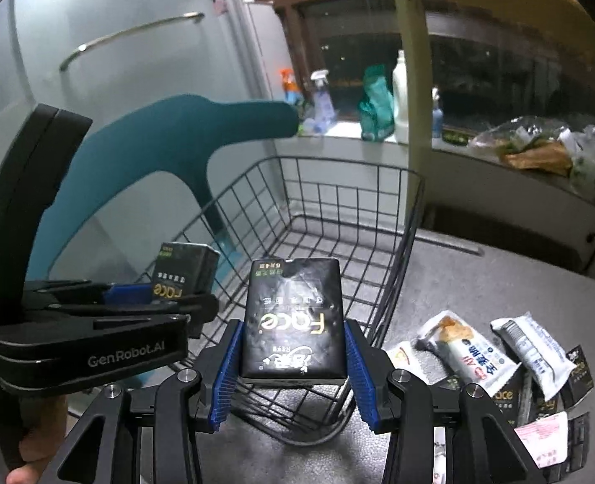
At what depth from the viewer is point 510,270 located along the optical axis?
265 mm

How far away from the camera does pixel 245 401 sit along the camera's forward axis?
22.3cm

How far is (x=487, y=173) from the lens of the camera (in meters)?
0.646

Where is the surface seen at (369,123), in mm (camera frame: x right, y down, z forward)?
(235, -387, 762)

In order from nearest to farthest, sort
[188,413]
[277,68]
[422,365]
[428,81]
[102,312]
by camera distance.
1. [188,413]
2. [102,312]
3. [422,365]
4. [428,81]
5. [277,68]

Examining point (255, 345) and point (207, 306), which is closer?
point (255, 345)

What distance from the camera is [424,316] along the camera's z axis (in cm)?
25.7

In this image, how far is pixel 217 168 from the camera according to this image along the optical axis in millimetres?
862

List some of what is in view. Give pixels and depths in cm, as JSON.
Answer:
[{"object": "tissue pack", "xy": [291, 317], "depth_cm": 11.5}]

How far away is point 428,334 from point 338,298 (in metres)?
0.160

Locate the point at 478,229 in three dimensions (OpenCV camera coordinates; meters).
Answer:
(0.654, -0.058, 0.771)

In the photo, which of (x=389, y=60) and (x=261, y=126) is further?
(x=389, y=60)

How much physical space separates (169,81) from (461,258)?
830 mm

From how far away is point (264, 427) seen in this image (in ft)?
0.657

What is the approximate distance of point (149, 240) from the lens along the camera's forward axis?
0.691 metres

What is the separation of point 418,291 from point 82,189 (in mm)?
508

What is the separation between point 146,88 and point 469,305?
85.0 centimetres

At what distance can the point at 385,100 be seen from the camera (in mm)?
734
